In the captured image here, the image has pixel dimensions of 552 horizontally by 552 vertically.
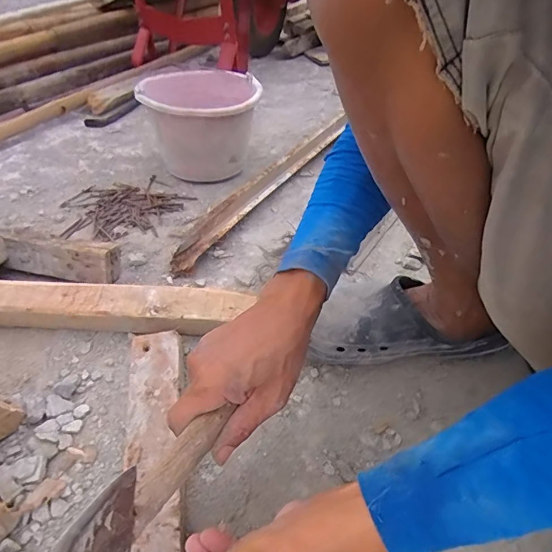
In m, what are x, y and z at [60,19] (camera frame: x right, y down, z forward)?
(-0.729, -0.869, 1.419)

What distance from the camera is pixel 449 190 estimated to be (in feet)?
0.864

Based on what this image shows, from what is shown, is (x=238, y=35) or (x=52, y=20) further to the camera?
(x=52, y=20)

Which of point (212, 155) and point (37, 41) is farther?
point (37, 41)

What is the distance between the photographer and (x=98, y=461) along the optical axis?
0.406 meters

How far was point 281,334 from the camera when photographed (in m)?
0.322

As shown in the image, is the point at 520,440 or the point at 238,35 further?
the point at 238,35

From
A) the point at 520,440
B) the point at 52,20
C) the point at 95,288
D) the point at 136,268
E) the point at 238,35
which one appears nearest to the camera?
the point at 520,440

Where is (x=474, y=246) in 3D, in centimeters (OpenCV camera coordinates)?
(14.7, -2.2, 31.1)

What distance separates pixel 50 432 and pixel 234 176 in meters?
0.562

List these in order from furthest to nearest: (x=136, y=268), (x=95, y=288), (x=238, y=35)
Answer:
(x=238, y=35)
(x=136, y=268)
(x=95, y=288)

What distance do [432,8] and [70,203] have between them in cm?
72.9

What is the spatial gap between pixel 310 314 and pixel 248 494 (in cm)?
18.4

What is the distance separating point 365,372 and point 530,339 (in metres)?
0.191

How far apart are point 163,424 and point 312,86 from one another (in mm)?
1224

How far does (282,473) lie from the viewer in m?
0.401

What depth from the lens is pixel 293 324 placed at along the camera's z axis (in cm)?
32.8

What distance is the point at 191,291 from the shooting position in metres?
0.533

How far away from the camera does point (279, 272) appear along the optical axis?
14.43 inches

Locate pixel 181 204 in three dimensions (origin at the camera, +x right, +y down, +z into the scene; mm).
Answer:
(-171, -129, 754)

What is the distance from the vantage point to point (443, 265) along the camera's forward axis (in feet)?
1.248

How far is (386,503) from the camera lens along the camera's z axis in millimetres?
241

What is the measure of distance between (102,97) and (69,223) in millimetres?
548
